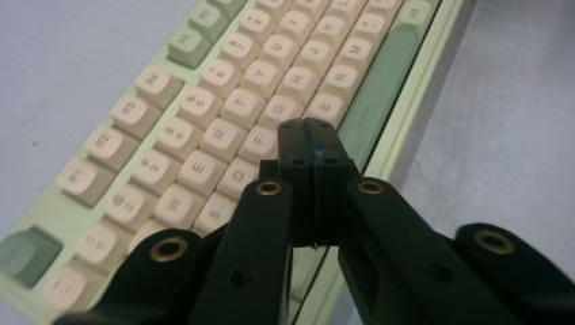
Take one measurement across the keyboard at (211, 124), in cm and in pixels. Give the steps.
Real span ≈ 23.2 cm
Edge pixels: (37, 200), (454, 20)
Apparent span = sqrt((454 - 37)^2 + (200 - 20)^2) = 454 px
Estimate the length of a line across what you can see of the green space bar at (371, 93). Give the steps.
Real span ≈ 1.7 cm
Edge pixels: (360, 88), (393, 103)
Apparent span = sqrt((393 - 360)^2 + (103 - 88)^2) = 36 px
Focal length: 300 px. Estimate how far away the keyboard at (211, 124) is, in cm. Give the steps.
Distance = focal length * real span / apparent span = 300 * 23.2 / 454 = 15.3 cm
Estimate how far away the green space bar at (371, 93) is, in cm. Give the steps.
Distance = focal length * real span / apparent span = 300 * 1.7 / 36 = 14.2 cm
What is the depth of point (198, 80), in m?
0.153
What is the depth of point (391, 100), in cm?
14.1
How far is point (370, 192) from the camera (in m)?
0.076
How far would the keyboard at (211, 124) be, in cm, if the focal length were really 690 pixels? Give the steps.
Distance = focal length * real span / apparent span = 690 * 23.2 / 454 = 35.3 cm
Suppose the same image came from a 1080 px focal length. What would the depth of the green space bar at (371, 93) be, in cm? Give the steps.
Distance = focal length * real span / apparent span = 1080 * 1.7 / 36 = 51.0 cm
